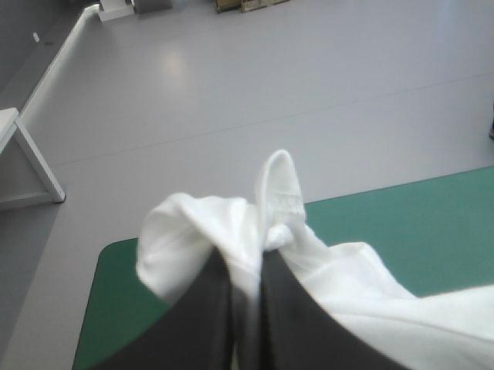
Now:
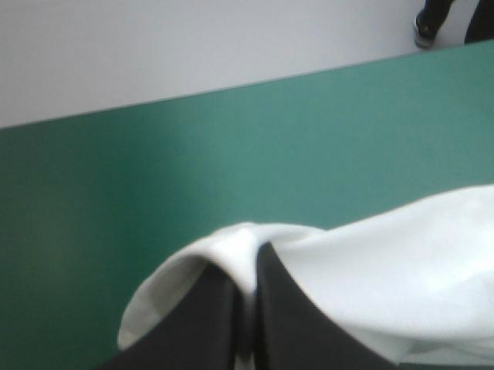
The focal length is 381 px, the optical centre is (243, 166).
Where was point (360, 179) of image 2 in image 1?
[403, 281]
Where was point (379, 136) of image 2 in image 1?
[421, 244]
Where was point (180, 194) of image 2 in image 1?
hidden
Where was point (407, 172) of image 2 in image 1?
[449, 276]
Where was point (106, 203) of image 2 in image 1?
hidden
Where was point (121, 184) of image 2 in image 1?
hidden
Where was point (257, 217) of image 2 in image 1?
hidden
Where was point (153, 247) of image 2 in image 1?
hidden
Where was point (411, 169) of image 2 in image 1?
[452, 273]
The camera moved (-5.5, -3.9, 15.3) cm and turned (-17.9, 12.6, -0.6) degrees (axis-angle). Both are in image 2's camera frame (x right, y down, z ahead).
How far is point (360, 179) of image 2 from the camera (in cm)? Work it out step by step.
Match in image 1: (403, 281)
Lens distortion: small
With the camera's turn undone = (403, 281) rotated by (17.9, -12.6, 0.6) degrees = (306, 156)
Parallax in x = 306 - 360 = -54 px
Pixels from centre = 306 - 243 = 63 px
Depth = (focal length * move right - pixels from centre * move ahead) / parallax = (381 * (-5.5) - 63 * 15.3) / (-54) = (-2095.5 - 963.9) / (-54) = -3059.4 / (-54) = 56.7 cm
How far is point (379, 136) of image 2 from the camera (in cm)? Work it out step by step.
Match in image 1: (421, 244)
Lens distortion: small
With the camera's turn undone = (421, 244) rotated by (17.9, -12.6, 0.6) degrees = (325, 123)
Parallax in x = 325 - 379 = -54 px
Pixels from centre = 325 - 243 = 82 px
Depth = (focal length * move right - pixels from centre * move ahead) / parallax = (381 * (-5.5) - 82 * 15.3) / (-54) = (-2095.5 - 1254.6) / (-54) = -3350.1 / (-54) = 62.0 cm
